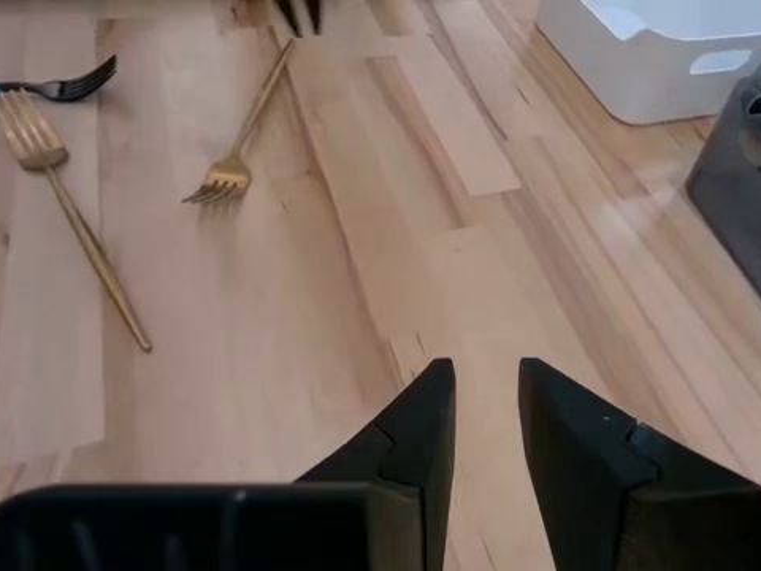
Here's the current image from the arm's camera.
<question>Operator question: how far should I jog the arm left/right and up/down to center on the gold utensil at pixel column 34, row 141? Report lengths in cm. Answer in a sentence.</question>
<answer>To center the gold utensil at pixel column 34, row 141 on the tool axis, the gripper moves 27.5cm to the left and 2.8cm up.</answer>
<question>Closer to the TCP: the blue-handled utensil at pixel column 62, row 89 or the gold handle at pixel column 91, row 245? Answer in a sentence.</question>
<answer>Comparing distances from the fingertips to the blue-handled utensil at pixel column 62, row 89 and to the gold handle at pixel column 91, row 245, the shorter one belongs to the gold handle.</answer>
<question>Would the gripper still be short of the gold utensil at pixel column 34, row 141 after advancing 20cm in the direction it points?</question>
<answer>yes</answer>
